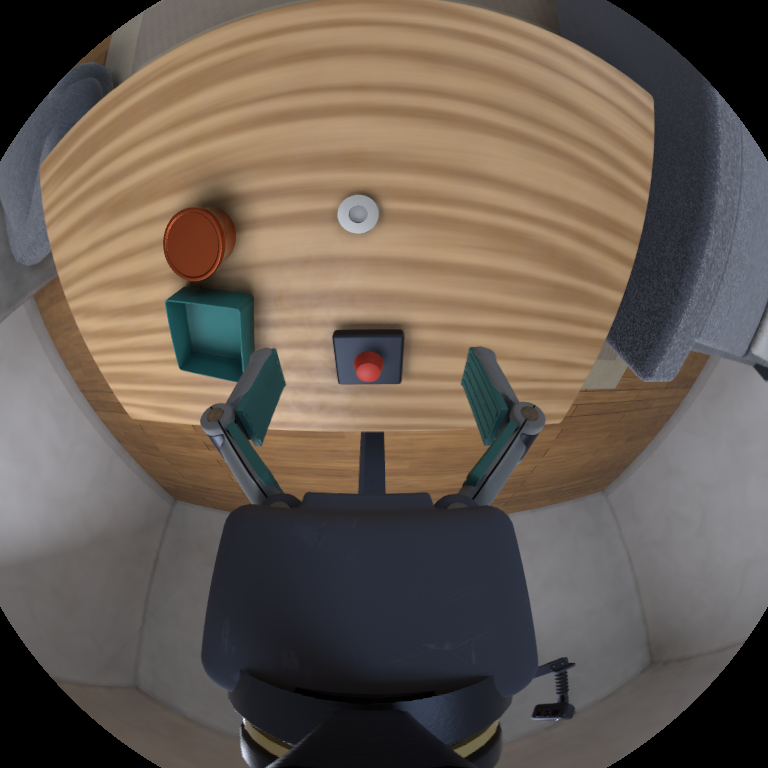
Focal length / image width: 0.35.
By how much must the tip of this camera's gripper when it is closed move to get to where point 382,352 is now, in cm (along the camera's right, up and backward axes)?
(0.4, 3.9, -27.5)

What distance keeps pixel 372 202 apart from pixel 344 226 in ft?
0.15

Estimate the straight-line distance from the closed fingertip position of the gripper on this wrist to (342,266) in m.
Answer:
0.26

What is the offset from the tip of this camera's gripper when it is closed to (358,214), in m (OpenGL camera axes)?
(-0.027, 0.206, -0.158)

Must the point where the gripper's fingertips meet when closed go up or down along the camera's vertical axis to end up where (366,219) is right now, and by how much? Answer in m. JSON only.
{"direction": "up", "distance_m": 0.196}

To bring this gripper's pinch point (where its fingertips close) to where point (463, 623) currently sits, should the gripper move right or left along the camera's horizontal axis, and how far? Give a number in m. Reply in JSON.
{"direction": "right", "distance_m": 0.021}

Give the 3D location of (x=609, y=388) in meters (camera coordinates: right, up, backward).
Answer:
(1.655, -0.033, -1.476)

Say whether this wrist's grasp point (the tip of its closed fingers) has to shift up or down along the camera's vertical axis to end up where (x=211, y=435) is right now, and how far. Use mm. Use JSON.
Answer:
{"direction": "down", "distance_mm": 30}

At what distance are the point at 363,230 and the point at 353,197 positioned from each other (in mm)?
46

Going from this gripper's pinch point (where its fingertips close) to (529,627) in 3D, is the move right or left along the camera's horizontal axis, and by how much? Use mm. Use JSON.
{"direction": "right", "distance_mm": 35}

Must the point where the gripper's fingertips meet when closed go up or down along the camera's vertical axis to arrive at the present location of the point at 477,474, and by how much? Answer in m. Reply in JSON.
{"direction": "down", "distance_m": 0.037}

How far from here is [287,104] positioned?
18.2cm

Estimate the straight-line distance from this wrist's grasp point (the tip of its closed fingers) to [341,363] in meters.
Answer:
0.29

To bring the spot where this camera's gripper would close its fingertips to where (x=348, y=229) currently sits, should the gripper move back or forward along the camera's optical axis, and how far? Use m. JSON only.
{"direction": "forward", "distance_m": 0.164}

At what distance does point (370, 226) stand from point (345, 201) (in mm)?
46

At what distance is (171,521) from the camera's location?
2.52m

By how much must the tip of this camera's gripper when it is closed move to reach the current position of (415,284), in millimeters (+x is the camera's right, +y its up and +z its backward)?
(51, 131, -224)

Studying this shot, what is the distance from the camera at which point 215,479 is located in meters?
2.20

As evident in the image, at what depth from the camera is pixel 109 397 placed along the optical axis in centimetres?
145.6

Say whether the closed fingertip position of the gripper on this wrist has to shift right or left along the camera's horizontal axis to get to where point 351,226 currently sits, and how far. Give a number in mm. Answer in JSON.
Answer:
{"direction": "left", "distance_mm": 35}
